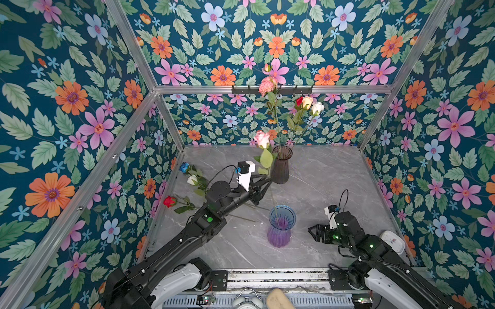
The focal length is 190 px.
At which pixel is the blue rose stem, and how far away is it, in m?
(184, 168), 1.057 m
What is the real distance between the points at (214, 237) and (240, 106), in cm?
71.8
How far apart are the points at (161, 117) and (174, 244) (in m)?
0.806
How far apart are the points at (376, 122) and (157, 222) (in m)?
1.312
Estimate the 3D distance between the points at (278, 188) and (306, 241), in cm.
29.7
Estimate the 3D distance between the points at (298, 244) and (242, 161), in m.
0.504
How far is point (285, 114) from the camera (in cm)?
109.3
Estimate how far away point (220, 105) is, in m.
1.031
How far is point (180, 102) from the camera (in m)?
1.021
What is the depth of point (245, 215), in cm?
93.6
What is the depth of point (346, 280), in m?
0.745
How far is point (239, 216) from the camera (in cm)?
93.1
